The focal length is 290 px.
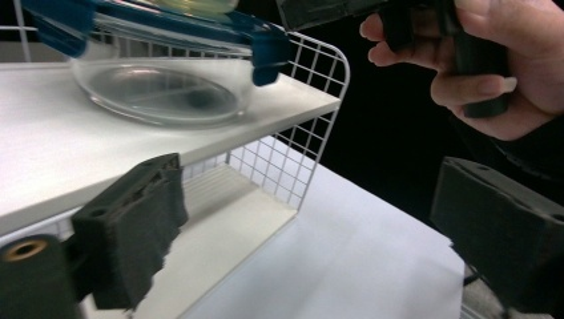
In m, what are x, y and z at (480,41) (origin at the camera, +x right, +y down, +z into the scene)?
(0.114, -0.068, 0.164)

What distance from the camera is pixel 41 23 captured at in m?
0.15

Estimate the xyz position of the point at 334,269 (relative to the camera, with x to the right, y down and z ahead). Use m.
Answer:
(0.070, 0.147, 0.388)

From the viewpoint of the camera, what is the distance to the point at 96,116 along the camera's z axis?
0.18 meters

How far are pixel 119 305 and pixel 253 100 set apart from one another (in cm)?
22.8

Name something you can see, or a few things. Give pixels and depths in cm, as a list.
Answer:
- bowl (156, 89): 17.4 cm

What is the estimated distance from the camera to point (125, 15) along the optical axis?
13.7 centimetres

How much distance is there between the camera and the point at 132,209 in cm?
6.6

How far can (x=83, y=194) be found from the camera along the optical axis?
125 mm

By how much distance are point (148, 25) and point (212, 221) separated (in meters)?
0.28

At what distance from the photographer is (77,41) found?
14.1cm

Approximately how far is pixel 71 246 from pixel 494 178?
0.10 meters

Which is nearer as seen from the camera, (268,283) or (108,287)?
(108,287)

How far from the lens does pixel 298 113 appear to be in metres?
0.28

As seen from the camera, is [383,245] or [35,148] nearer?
[35,148]

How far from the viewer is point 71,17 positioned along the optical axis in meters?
0.13

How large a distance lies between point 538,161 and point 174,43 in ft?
0.80

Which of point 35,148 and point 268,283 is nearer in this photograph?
point 35,148
